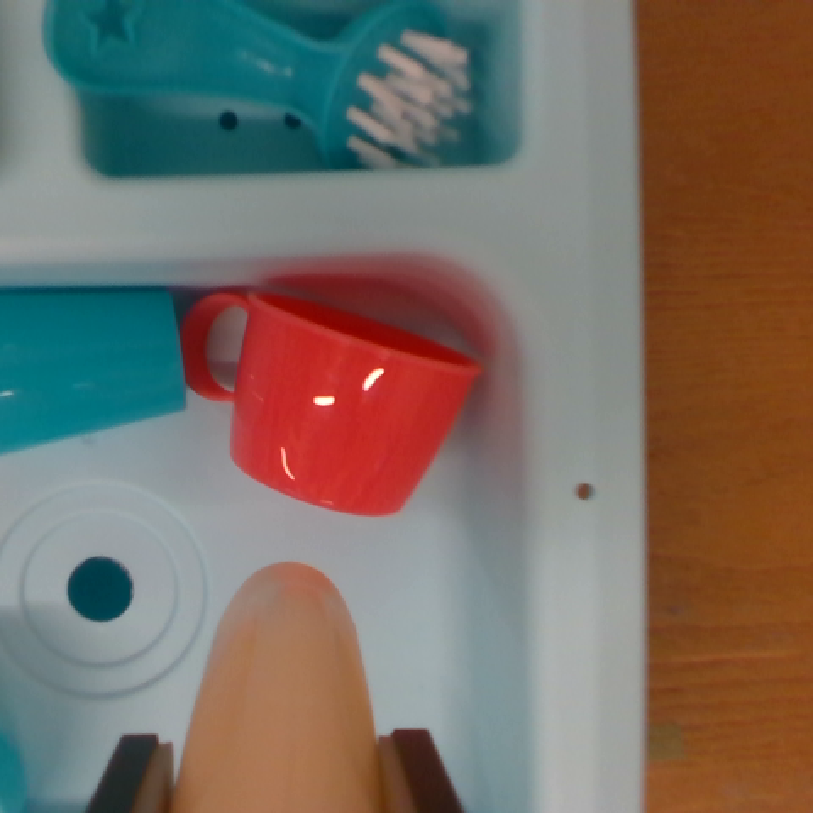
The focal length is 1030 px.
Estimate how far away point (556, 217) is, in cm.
21.7
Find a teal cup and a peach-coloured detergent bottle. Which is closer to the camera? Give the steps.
Teal cup: pixel (46, 365), depth ≈ 24.1 cm
Peach-coloured detergent bottle: pixel (283, 732), depth ≈ 13.0 cm
Comparison: 13.0 < 24.1
Closer to the camera: peach-coloured detergent bottle
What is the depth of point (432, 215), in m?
0.217
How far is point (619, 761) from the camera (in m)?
0.225
